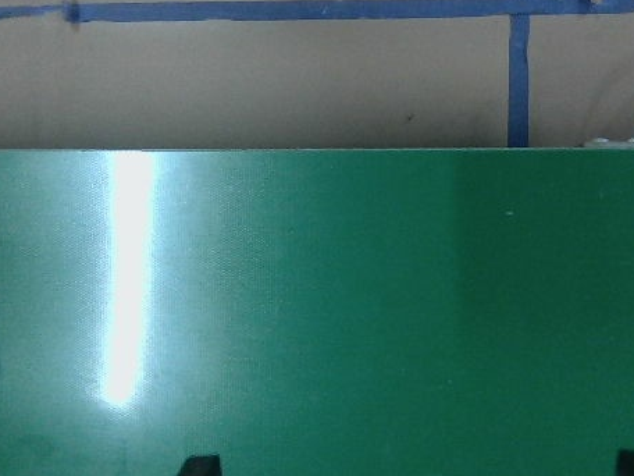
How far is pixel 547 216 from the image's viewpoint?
0.252 m

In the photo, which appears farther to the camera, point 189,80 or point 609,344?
point 189,80

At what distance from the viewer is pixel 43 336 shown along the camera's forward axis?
0.282m

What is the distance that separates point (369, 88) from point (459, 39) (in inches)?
2.06

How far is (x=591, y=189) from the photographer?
250 mm

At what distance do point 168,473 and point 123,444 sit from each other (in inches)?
0.90

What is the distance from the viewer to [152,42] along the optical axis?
0.350 metres

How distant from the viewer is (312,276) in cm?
26.7

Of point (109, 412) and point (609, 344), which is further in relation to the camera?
point (109, 412)

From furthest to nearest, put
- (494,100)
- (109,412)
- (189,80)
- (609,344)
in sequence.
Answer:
(189,80)
(494,100)
(109,412)
(609,344)

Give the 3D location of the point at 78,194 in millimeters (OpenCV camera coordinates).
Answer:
(-100, -18, 281)

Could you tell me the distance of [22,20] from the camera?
1.179 feet

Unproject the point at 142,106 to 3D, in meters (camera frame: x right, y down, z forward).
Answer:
(-0.092, -0.070, 0.350)

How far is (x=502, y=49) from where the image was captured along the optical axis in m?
0.323

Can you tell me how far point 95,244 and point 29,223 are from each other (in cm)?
3.0

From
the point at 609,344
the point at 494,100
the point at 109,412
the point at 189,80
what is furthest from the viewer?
the point at 189,80

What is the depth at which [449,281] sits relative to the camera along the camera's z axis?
25.8 centimetres

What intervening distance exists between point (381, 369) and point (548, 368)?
0.219ft

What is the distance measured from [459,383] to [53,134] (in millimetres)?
249

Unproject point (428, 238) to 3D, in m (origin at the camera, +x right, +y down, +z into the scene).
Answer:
(0.045, 0.000, 0.259)

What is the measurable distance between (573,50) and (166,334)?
0.784ft

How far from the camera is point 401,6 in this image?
331 millimetres

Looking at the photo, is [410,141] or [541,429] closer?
[541,429]
